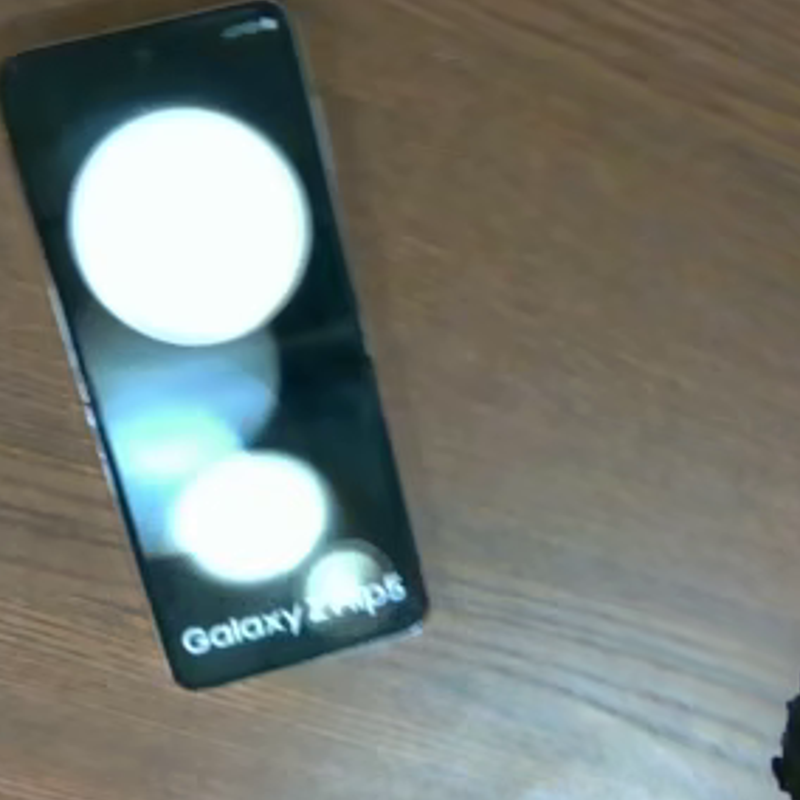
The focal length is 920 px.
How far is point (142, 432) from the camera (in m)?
0.23
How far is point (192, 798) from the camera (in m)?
0.25
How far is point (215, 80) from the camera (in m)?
0.21
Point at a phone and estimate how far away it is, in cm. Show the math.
Position in the image: (167, 142)
Edge pixels: (136, 27), (306, 658)
Apparent size = sqrt((306 - 136)^2 + (658 - 27)^2) = 653 px
Real size: about 16.3 cm
Depth = focal length * real size / apparent size = 920 * 16.3 / 653 = 23.0 cm
